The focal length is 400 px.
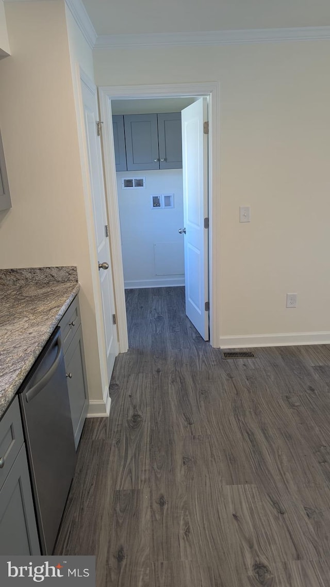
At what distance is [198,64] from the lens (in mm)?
3010

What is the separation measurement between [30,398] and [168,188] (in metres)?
4.41

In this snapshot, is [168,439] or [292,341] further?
[292,341]

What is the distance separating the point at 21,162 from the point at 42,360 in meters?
1.17

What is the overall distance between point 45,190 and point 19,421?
1.35 metres

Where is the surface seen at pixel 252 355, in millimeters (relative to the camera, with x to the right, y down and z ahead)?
(748, 532, 3436)

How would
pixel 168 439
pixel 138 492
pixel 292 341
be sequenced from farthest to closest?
1. pixel 292 341
2. pixel 168 439
3. pixel 138 492

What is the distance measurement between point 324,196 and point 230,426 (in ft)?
6.68

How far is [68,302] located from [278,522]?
142cm

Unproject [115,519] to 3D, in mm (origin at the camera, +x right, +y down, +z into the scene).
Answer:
(-230, 1044, 1857)

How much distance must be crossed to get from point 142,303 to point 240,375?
2.16 meters

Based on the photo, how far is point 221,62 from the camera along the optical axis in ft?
9.87

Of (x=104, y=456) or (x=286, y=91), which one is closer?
(x=104, y=456)

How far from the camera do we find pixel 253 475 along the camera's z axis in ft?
6.81

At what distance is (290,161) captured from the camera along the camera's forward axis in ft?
10.6

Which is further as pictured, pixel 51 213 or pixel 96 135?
pixel 96 135

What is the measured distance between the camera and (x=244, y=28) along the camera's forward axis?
284 cm

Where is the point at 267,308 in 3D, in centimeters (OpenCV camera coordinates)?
(91, 13, 355)

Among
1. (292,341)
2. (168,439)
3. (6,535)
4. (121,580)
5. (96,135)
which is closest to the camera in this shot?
(6,535)

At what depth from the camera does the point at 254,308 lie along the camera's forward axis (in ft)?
11.6

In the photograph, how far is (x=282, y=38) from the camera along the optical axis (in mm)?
2961

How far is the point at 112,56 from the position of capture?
9.74 ft

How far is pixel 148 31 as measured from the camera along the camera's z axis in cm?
280
